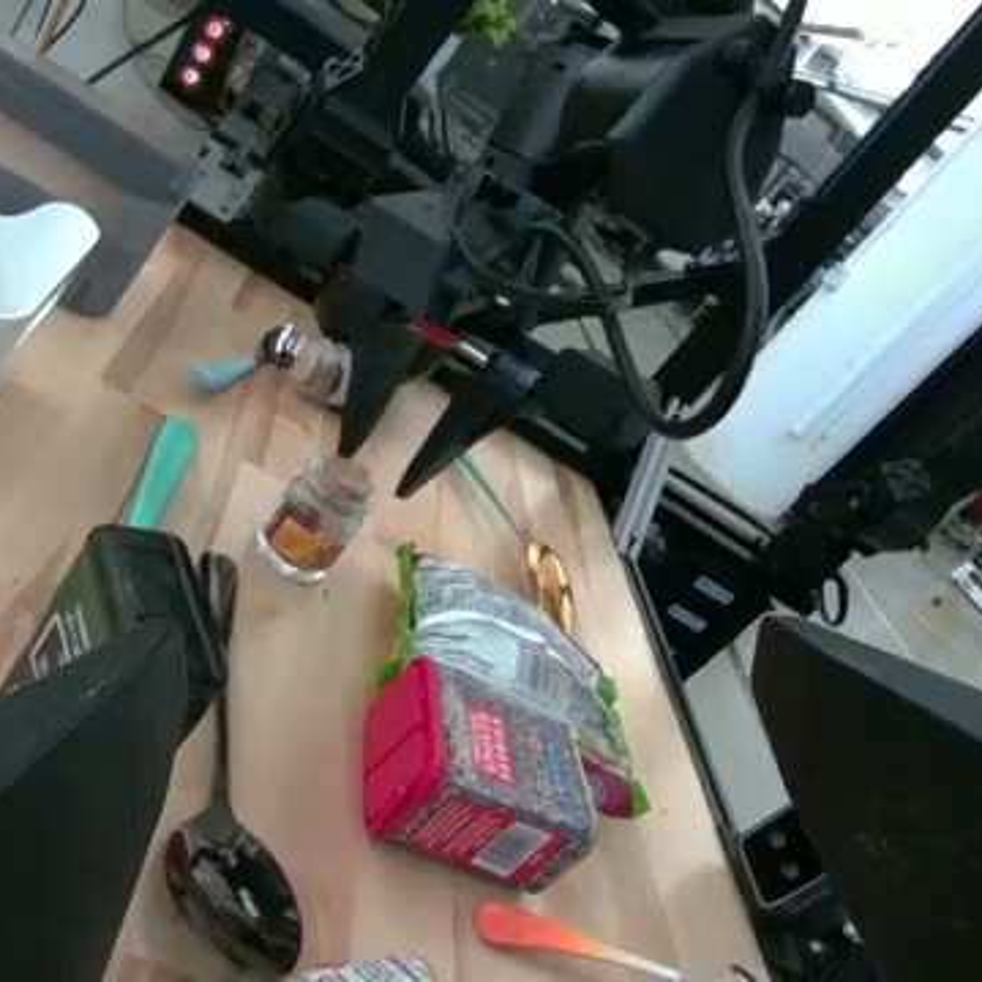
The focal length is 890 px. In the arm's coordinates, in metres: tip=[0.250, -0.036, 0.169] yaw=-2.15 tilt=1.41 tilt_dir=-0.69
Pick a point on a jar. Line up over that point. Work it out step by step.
Jar: at (309, 519)
Going straight down, the gripper lands: below the picture
Gap right in the picture ≈ 0.044 m
Gap up in the picture ≈ 0.273 m
Picture right, in the arm's axes = (cos(yaw), sin(yaw)) = (cos(-2.15), sin(-2.15)) = (-0.547, -0.837)
Picture up, in the arm's axes = (-sin(yaw), cos(yaw)) = (0.837, -0.547)
Move = gap right · picture right + gap up · picture up = 0.044 · (-0.547, -0.837) + 0.273 · (0.837, -0.547) = (0.204, -0.186) m
New position = tip + move = (0.250, -0.036) + (0.204, -0.186) = (0.454, -0.222) m
Distance to move = √(0.204² + (-0.186)²) = 0.276 m
Lined up to begin with (within 0.02 m)? 0.276 ≥ 0.02, so no
